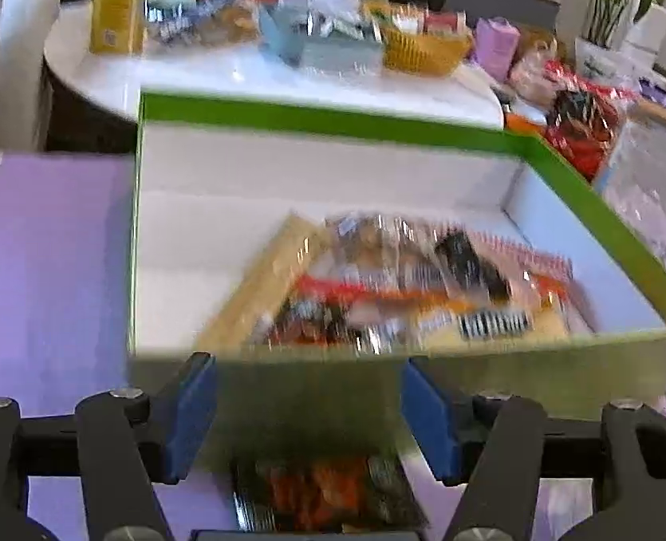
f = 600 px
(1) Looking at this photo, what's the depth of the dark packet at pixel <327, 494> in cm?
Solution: Approx. 21.8 centimeters
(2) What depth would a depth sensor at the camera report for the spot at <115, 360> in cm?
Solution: Approx. 25.8 centimeters
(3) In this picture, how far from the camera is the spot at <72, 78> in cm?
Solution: Approx. 71.4 centimeters
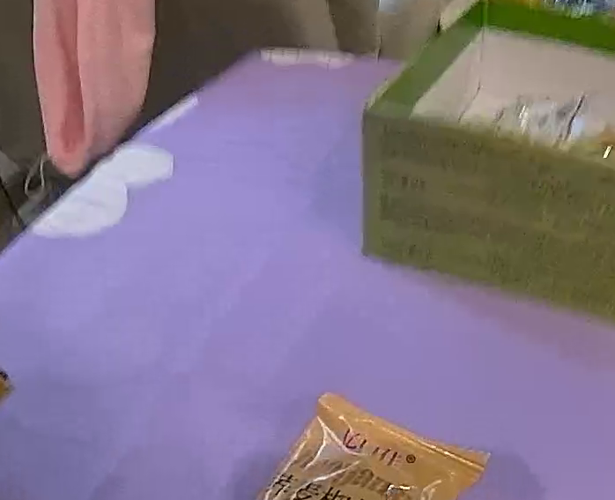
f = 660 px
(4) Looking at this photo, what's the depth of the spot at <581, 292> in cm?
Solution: Approx. 24.1 centimeters
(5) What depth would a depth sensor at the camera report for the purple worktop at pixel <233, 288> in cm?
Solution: Approx. 27.0 centimeters
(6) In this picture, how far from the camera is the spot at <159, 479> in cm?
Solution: Approx. 19.6 centimeters
